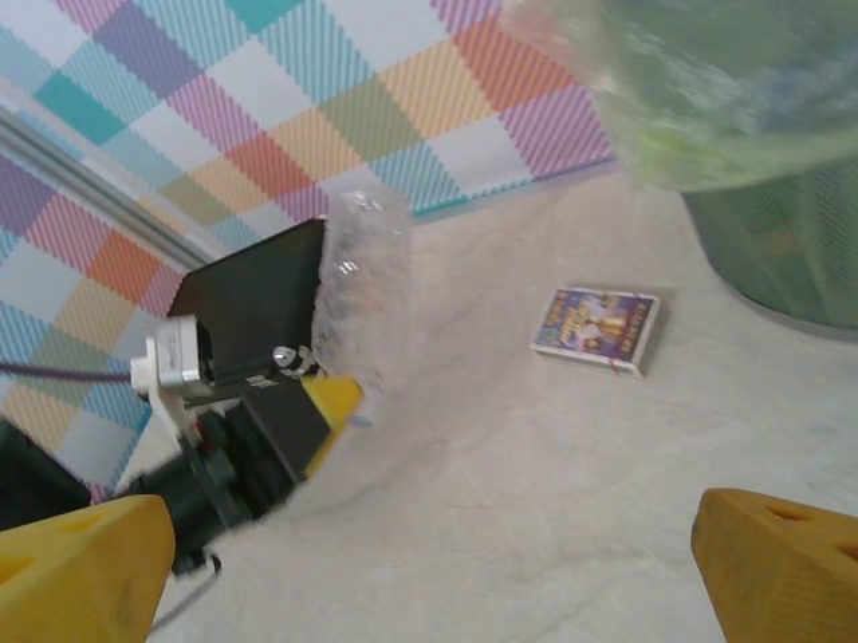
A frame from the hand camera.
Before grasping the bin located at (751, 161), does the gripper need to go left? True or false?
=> False
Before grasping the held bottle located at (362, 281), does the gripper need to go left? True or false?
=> True
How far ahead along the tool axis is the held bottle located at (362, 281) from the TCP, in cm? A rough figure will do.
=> 25 cm along the approach axis.
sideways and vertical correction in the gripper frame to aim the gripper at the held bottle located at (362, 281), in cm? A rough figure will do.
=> Go 4 cm left and 6 cm down.
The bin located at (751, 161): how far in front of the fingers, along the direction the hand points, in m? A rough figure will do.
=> About 0.15 m, forward only.
